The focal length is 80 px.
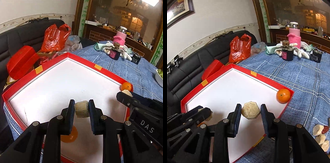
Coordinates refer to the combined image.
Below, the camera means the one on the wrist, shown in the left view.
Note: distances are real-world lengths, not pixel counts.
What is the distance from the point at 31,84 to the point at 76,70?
0.143m

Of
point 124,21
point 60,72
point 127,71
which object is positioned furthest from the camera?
point 124,21

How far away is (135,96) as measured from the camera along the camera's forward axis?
141 millimetres

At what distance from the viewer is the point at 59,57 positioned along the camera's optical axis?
0.259 m

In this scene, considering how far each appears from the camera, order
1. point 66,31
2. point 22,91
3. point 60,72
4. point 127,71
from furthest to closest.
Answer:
point 66,31 > point 127,71 > point 60,72 > point 22,91

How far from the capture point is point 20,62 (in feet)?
1.690

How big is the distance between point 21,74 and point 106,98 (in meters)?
0.713

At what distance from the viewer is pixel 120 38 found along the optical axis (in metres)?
0.414

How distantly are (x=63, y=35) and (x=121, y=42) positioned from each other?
1.759ft

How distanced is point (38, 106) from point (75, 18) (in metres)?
1.663

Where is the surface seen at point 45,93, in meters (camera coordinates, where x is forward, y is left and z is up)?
(0.177, 0.084, -0.029)

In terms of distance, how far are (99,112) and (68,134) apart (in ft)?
0.143

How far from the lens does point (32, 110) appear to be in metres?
0.139

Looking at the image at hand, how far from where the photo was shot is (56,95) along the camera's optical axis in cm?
18.0

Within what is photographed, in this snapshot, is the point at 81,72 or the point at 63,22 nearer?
the point at 81,72

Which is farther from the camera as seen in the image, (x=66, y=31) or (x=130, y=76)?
(x=66, y=31)

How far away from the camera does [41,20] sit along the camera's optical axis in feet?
2.724

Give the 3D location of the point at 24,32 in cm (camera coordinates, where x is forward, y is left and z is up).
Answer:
(65.2, 68.1, 58.3)

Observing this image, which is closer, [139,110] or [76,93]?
[139,110]

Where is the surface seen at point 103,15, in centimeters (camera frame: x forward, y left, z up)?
(107.7, -39.8, 121.6)

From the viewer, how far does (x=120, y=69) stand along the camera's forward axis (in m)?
0.330

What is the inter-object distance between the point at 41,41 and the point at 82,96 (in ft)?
3.505

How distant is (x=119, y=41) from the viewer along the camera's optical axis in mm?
430
